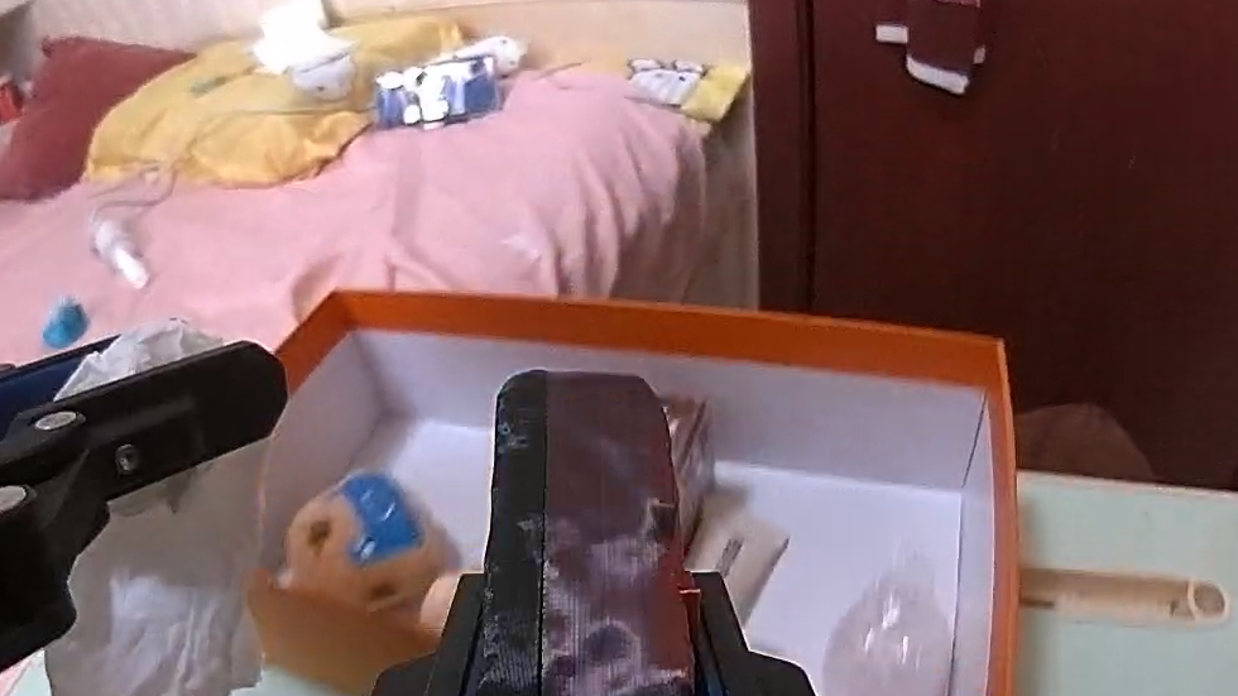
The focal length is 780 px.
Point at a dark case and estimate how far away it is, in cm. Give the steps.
Position in the image: (589, 548)
Opposite edges: (484, 588), (680, 588)
Span in the image = 680 - 484 = 196 px
True span ≈ 2.5 cm
Depth = focal length · true span / span in the image = 780 · 2.5 / 196 = 9.9 cm
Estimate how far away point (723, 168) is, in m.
0.890
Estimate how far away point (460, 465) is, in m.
0.302
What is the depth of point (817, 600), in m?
0.231
